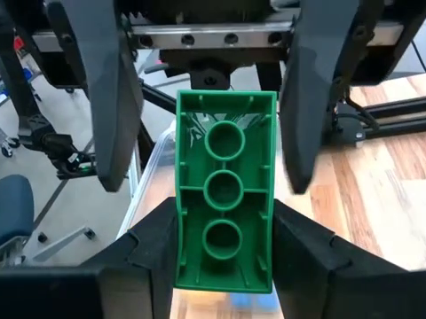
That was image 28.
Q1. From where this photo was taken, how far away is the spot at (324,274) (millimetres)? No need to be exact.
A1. 63 mm

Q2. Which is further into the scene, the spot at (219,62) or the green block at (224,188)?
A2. the spot at (219,62)

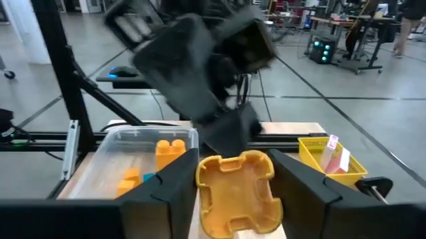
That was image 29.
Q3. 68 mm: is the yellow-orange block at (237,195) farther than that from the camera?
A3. yes

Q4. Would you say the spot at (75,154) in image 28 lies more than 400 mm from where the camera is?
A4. yes

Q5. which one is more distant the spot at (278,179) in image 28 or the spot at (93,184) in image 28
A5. the spot at (93,184) in image 28

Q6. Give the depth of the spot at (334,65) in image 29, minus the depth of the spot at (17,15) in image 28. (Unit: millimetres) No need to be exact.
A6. 4533 mm

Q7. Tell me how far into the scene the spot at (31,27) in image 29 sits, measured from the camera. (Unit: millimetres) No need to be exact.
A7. 3358 mm

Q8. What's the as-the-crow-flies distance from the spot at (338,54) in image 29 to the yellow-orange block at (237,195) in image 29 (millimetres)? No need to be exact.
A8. 5735 mm

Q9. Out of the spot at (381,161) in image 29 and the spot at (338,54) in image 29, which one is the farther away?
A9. the spot at (338,54) in image 29

